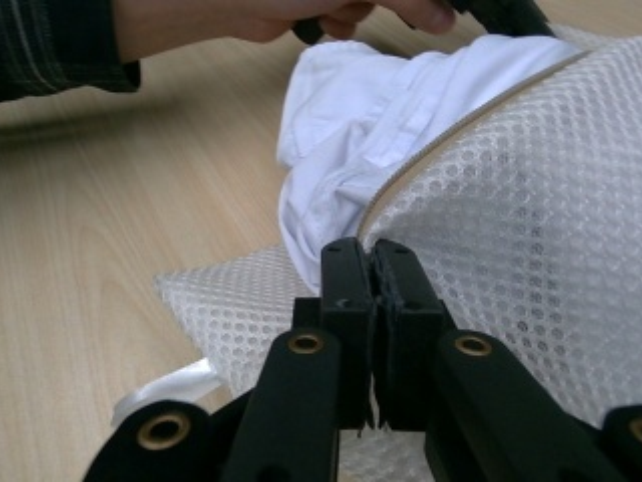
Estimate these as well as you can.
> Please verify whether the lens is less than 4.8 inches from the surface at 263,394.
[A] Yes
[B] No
A
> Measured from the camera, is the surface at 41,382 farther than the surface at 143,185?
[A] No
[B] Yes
A
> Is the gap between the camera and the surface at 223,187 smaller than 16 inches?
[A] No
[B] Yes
B
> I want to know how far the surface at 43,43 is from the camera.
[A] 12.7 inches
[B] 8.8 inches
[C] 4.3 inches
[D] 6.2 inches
B
